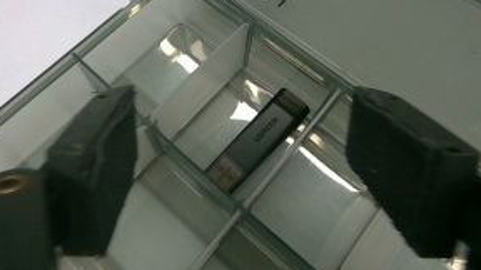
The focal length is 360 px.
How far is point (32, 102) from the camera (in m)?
0.153
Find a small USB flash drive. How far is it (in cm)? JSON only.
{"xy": [256, 139], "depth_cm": 17.3}
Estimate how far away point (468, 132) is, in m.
0.179
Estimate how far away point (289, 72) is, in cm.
18.9
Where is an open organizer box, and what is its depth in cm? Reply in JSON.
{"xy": [171, 67], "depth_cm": 20.0}
